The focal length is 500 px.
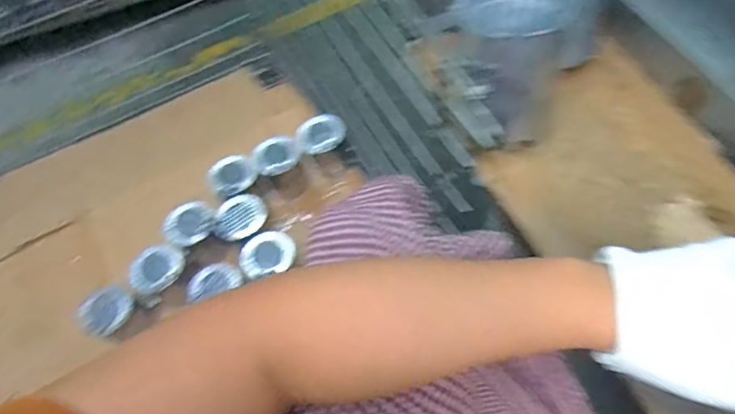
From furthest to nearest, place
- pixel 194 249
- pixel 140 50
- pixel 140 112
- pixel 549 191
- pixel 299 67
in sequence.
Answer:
pixel 140 50
pixel 140 112
pixel 299 67
pixel 194 249
pixel 549 191

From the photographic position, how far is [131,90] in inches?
59.30

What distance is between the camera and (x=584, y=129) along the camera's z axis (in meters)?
0.475

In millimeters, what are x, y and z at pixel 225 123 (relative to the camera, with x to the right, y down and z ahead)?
(-420, -248, 1514)

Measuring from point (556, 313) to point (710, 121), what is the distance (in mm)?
306

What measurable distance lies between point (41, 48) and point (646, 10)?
177.6cm

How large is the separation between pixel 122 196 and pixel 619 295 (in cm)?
147.8

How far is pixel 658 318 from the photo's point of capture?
27.5 centimetres

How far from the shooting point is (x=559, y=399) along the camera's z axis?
477 mm

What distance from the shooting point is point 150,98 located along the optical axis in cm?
151.4

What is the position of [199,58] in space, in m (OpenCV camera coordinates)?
(-0.505, -0.451, 1.549)

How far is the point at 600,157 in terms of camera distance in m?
0.461

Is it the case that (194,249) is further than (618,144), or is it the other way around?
(194,249)

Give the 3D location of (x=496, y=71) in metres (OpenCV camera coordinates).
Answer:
(0.110, -0.114, 0.417)

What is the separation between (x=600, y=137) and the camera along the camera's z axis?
1.543 ft

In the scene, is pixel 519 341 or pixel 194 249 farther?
pixel 194 249

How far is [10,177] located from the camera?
4.678 feet

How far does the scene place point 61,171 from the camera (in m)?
1.454

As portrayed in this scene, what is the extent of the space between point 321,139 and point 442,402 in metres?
0.725

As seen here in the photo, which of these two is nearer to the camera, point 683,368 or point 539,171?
point 683,368

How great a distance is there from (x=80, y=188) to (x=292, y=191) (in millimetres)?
812

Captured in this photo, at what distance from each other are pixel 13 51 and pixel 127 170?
549mm

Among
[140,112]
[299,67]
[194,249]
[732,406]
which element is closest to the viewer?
[732,406]
